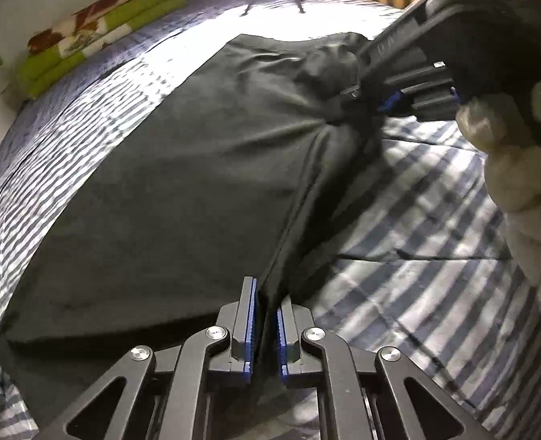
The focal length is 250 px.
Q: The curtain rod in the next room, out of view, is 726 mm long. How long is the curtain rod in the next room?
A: 726 mm
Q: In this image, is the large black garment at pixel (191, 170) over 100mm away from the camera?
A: Yep.
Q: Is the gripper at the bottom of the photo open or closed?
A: Nearly closed, pinching fabric
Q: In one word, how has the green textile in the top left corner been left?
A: Folded
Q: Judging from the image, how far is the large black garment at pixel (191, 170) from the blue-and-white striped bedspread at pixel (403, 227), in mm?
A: It comes to 146mm.
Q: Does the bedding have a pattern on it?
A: Yes, it does
